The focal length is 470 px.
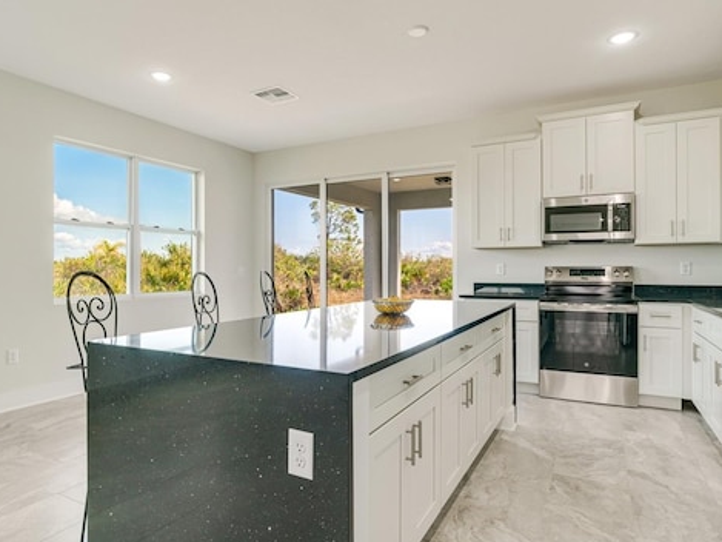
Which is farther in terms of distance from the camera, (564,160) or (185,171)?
(185,171)

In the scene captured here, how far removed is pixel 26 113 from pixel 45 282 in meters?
1.44

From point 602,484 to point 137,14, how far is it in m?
3.84

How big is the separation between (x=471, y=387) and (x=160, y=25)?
295 cm

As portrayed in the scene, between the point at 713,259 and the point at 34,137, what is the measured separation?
5.92 m

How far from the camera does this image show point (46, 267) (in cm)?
405

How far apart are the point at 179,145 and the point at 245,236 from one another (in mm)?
1497

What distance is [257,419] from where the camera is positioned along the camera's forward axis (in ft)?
4.32

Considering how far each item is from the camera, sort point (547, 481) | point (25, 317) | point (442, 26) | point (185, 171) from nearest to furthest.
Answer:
point (547, 481), point (442, 26), point (25, 317), point (185, 171)

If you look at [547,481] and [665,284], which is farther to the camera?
[665,284]

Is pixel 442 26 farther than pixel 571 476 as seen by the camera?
Yes

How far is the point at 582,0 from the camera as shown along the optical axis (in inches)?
111

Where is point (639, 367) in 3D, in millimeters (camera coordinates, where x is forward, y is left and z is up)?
(3892, -2250, -778)

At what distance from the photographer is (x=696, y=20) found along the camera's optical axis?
121 inches

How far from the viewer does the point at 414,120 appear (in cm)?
516

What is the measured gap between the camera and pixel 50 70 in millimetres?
3703

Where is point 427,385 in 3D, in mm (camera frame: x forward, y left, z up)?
(1753, -242, -423)

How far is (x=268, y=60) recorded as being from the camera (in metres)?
3.58

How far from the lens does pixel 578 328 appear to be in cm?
403

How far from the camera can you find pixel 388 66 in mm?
3724

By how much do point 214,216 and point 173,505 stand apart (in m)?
4.80

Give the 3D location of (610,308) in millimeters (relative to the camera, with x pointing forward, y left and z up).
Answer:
(3894, -2020, -305)

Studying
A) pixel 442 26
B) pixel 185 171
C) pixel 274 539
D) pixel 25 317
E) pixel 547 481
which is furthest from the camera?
pixel 185 171
